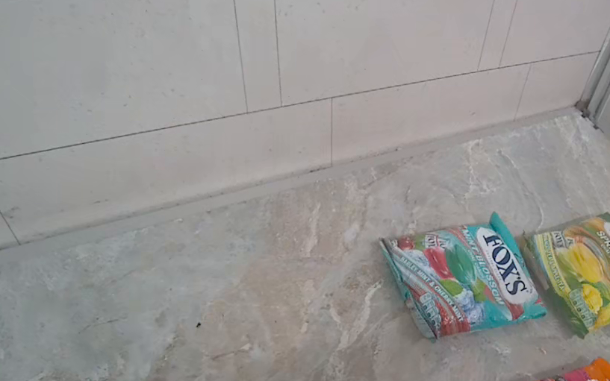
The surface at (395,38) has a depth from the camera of 607 millimetres.
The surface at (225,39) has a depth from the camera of 543 millimetres.
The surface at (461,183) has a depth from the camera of 628 millimetres.
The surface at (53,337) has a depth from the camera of 482 millimetres.
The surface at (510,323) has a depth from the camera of 474 millimetres.
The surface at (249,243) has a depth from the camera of 556 millimetres.
